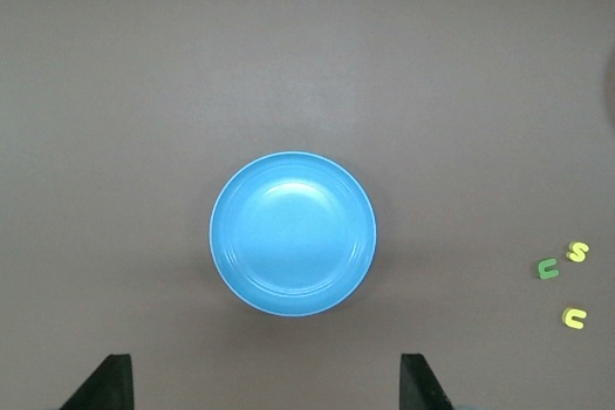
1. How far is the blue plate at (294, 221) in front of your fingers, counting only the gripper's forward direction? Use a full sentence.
Counting only the direction the gripper points, the blue plate at (294, 221) is ahead of the jaw tips by 0.392 metres.
